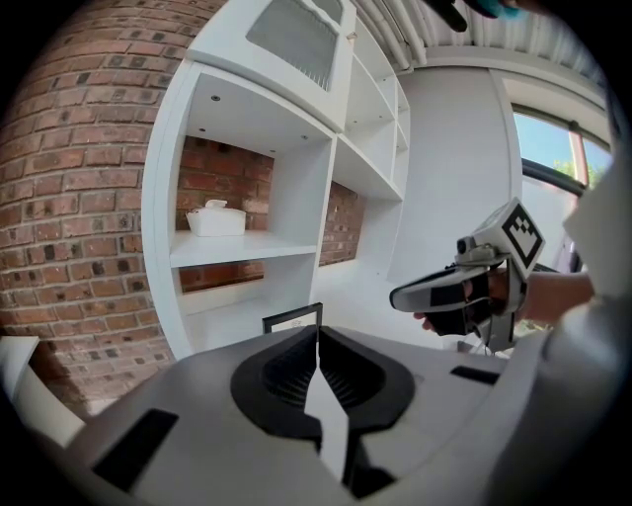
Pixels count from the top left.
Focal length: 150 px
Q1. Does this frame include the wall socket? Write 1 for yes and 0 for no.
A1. 0

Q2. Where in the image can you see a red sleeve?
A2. no red sleeve in view

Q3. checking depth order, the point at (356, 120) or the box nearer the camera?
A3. box

